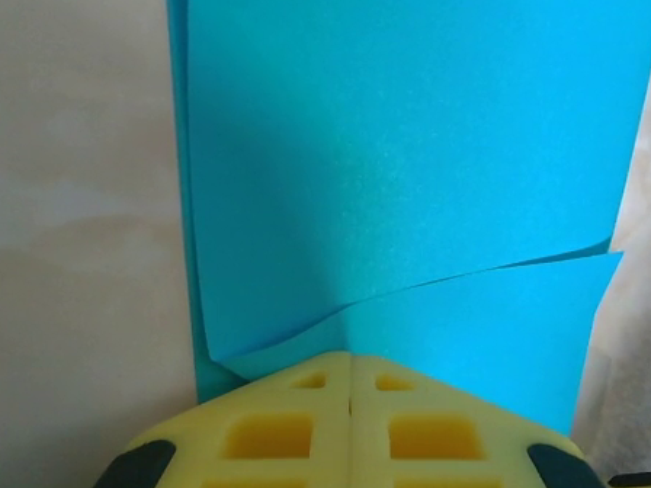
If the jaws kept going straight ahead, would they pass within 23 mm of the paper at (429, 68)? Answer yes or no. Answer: No.
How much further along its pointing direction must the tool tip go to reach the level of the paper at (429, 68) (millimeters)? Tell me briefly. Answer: About 21 mm along the axis.
